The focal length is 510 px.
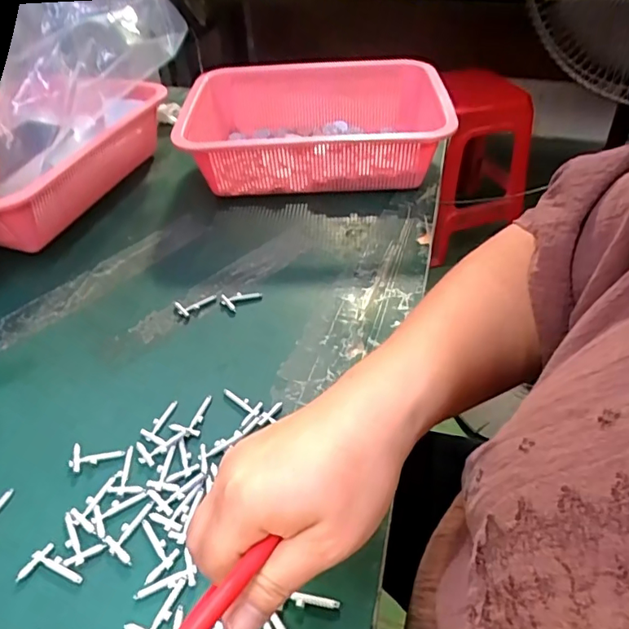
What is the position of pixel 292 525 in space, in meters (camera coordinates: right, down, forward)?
(-0.009, 0.084, 0.205)

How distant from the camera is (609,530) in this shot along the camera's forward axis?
0.534 feet

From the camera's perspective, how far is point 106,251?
544mm

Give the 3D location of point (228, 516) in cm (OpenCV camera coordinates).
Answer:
(-3.4, 8.1, 20.6)

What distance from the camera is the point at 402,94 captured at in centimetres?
58.5

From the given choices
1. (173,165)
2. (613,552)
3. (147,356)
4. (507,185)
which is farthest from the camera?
(507,185)

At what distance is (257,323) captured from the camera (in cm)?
44.9

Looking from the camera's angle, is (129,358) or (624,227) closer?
(624,227)

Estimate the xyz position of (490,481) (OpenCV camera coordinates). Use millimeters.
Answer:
(74, 70, 215)

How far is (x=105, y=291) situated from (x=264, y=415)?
0.221 metres

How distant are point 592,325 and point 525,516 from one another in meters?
0.094

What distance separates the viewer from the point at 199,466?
35.0cm

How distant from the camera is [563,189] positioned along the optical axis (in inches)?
11.77

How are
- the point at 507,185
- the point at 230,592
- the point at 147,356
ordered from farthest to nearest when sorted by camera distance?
the point at 507,185
the point at 147,356
the point at 230,592

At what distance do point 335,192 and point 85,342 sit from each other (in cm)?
30.8

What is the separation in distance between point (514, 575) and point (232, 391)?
251mm

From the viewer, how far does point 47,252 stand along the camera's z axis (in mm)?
542

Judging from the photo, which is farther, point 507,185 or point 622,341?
point 507,185

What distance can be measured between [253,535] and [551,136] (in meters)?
2.165

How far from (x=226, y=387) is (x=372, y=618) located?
7.38 inches

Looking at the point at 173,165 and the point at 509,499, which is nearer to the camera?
the point at 509,499

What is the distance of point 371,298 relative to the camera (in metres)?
0.463

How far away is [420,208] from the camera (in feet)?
1.842
